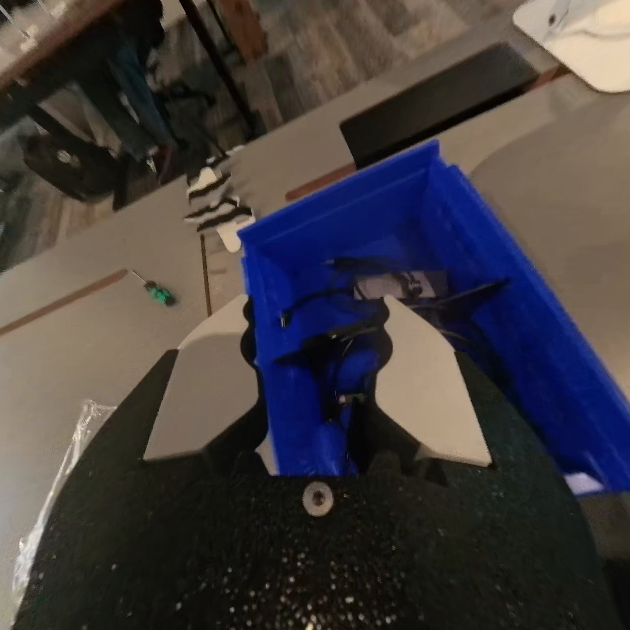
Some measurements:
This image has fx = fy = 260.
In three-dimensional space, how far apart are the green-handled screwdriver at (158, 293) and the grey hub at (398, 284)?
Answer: Approximately 343 mm.
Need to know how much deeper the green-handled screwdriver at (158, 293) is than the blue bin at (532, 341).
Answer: Approximately 198 mm.
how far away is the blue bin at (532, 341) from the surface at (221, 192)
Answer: Approximately 456 mm.
